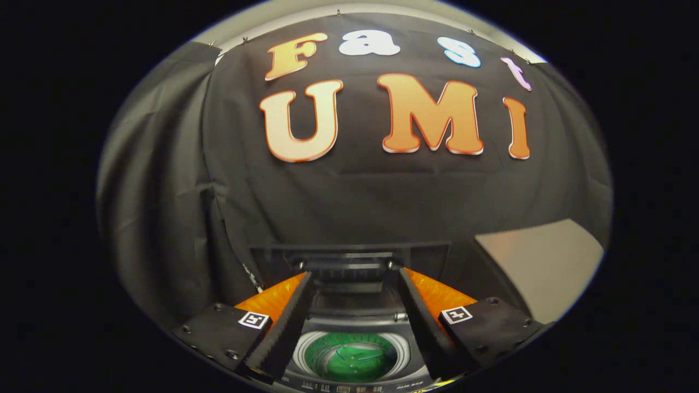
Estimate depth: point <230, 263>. Somewhere near 57.0 cm.
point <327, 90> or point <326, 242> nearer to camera Point <327, 90>, it seems.
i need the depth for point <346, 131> That's 50.4 cm.
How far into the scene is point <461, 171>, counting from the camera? Roughly 49.1 cm from the viewpoint.
